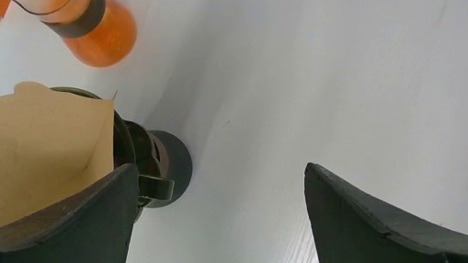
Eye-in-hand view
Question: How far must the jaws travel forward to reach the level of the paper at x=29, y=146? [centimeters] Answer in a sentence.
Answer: The approach-axis offset between the TCP and the paper at x=29, y=146 is 3.2 centimeters.

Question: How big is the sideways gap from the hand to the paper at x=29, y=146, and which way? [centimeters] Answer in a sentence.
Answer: For the fingers to line up with the paper at x=29, y=146, the hand should shift 10.2 centimeters left.

